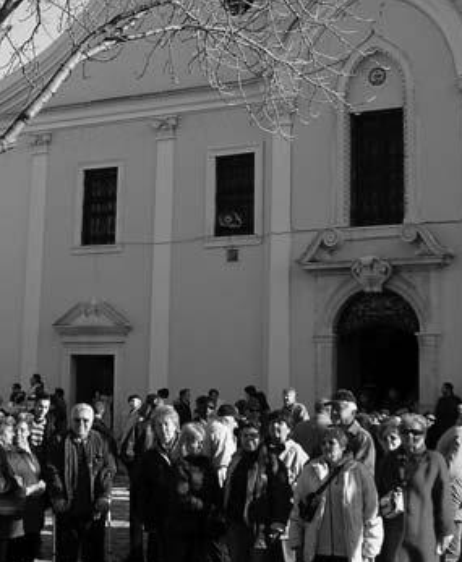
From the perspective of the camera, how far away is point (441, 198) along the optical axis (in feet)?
64.0

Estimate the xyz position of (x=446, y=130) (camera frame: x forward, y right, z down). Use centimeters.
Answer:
(1968, 405, -284)

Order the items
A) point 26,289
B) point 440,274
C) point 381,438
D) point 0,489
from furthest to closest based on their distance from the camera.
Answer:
point 26,289 → point 440,274 → point 381,438 → point 0,489

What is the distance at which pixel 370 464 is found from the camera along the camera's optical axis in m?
8.48

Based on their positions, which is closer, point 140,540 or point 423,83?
point 140,540

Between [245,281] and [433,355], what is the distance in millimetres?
4128

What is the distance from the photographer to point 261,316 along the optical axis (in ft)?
68.6

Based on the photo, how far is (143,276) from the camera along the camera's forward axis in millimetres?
22096

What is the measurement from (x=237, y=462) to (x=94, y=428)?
54.1 inches

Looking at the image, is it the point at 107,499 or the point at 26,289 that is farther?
the point at 26,289

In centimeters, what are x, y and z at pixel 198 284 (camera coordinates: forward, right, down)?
(2154, -67, 6)

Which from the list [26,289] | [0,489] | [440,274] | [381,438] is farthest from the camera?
[26,289]

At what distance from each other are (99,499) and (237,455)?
1.22m

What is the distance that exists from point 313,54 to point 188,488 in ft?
16.3

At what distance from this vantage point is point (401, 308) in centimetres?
1984

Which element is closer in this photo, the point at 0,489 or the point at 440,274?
the point at 0,489

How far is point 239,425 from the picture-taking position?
11.9m

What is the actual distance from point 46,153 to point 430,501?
17312 mm

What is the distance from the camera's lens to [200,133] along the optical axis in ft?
72.5

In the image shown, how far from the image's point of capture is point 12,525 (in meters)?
8.46

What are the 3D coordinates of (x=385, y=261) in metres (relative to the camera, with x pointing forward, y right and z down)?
(19.59, 2.86, -0.37)

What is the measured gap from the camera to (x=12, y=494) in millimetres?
8467

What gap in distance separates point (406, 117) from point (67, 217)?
7844 mm
